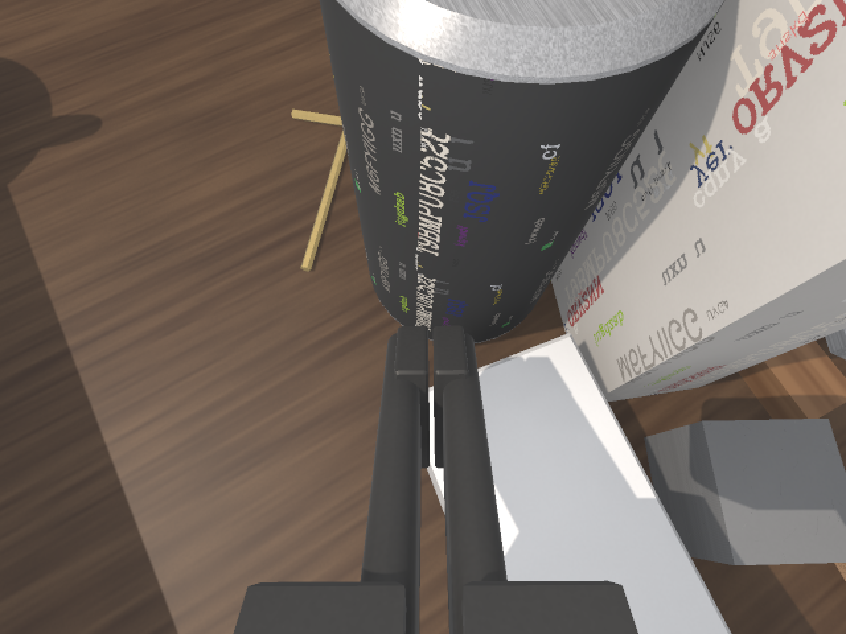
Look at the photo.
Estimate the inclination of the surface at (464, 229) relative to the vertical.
approx. 0°
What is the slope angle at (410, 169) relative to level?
approx. 90°
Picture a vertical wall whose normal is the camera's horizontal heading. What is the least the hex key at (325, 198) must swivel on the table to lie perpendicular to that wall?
approx. 7°
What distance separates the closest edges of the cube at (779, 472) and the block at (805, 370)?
approx. 0.012 metres
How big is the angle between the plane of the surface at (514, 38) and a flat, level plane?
approx. 45°
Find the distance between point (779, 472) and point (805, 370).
approx. 0.051 metres
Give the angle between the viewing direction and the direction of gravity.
approx. 21°
